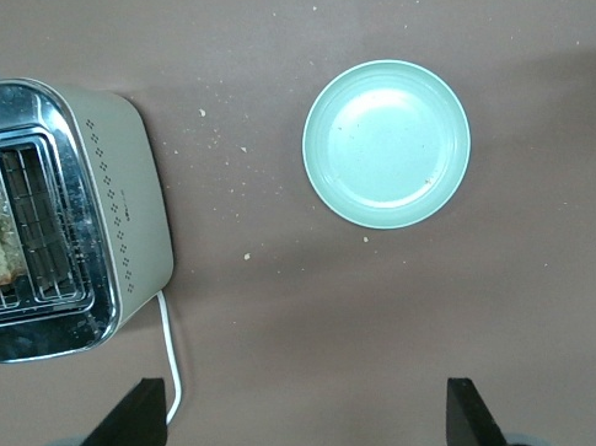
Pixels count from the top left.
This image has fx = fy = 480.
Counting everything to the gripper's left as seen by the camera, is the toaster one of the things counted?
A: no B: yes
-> B
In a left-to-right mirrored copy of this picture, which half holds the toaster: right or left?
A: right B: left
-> A
